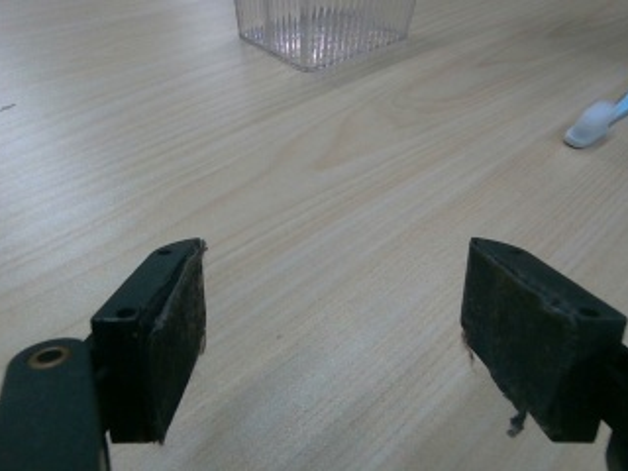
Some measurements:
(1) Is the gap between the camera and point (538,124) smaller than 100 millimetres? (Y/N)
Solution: N
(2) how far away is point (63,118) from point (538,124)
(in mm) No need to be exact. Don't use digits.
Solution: Two hundred fifty-five millimetres
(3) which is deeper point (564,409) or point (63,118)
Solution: Point (63,118)
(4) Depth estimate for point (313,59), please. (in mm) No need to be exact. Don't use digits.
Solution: Two hundred sixty-one millimetres
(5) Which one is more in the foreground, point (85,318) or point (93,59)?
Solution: Point (85,318)
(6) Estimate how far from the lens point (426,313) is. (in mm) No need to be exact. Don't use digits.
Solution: One hundred forty-five millimetres
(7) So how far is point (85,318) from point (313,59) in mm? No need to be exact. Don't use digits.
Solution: One hundred ninety-eight millimetres
